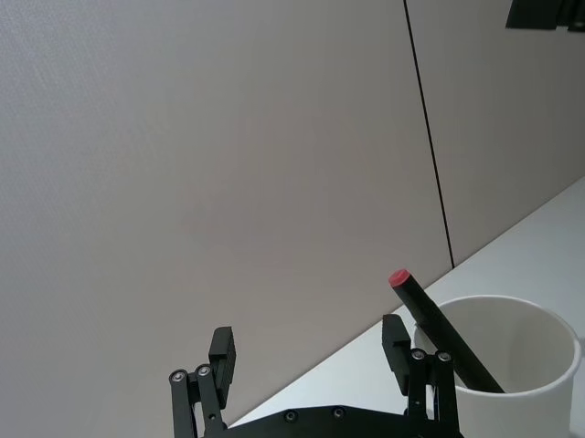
From this vantage point, how far off is the red cap at pixel <399, 277>?
=> ~9.1 in.
Find the depth of the spot at pixel <47, 386>.
=> ~10.6 in.
How far into the scene is the pen holder at pixel <512, 365>, counting from the camera?
=> ~9.9 in.
how far the pen holder at pixel <512, 365> from the spot at pixel <37, 367>
=> ~13.6 in.
Tell me which of the spot at pixel <329, 367> and the spot at pixel <37, 367> is more distant from the lens.
=> The spot at pixel <329, 367>.
Tell which is farther away: the spot at pixel <245, 241> or the spot at pixel <8, 249>.
=> The spot at pixel <245, 241>.
What is the distance between the camera and the spot at pixel <52, 362>?
=> ~10.6 in.
